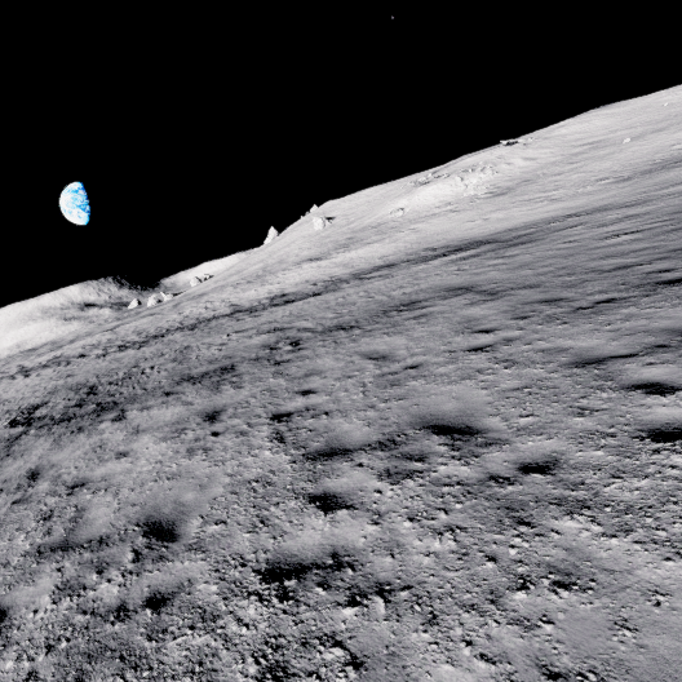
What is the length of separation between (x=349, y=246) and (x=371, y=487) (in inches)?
1662

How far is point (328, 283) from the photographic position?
2903 centimetres

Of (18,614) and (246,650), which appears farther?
(18,614)

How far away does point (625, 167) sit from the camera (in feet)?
111

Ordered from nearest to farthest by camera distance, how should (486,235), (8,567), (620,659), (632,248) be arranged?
1. (620,659)
2. (8,567)
3. (632,248)
4. (486,235)

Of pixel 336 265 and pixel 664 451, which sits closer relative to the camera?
pixel 664 451

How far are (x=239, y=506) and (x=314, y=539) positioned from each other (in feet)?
4.75

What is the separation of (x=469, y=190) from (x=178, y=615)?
48241 mm

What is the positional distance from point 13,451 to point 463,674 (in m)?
13.6

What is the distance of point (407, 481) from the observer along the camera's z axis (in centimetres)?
481

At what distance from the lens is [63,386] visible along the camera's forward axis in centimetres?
2080

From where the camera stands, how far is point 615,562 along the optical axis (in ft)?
10.3

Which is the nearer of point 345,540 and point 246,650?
point 246,650

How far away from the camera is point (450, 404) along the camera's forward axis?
20.8 ft

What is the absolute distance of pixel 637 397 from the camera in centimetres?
512

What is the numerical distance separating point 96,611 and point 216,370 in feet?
32.0

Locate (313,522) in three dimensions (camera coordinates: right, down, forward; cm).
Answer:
(-32, 203, 457)

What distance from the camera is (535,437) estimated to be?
4.92 m

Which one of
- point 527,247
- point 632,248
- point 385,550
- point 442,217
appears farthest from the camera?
point 442,217

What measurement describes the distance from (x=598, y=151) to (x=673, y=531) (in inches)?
1961

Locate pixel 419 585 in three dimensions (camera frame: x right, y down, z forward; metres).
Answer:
(0.63, 2.01, 3.40)

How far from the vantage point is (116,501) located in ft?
21.2

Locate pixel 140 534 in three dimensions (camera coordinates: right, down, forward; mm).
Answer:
(-2701, 2590, 5346)
